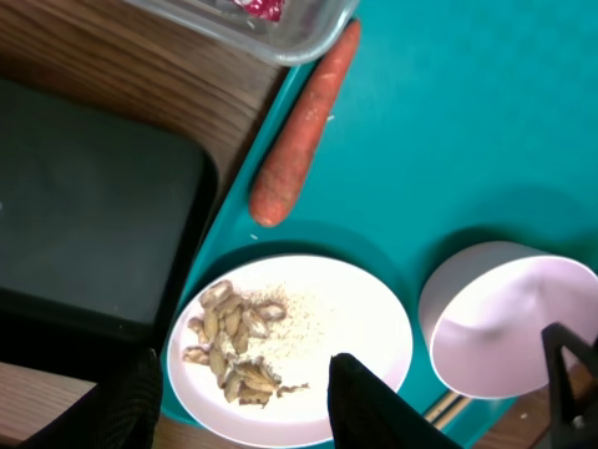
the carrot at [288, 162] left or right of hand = Right.
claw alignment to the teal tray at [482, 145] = 6.2 in right / 0.1 in up.
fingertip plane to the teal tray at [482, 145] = 7.5 in.
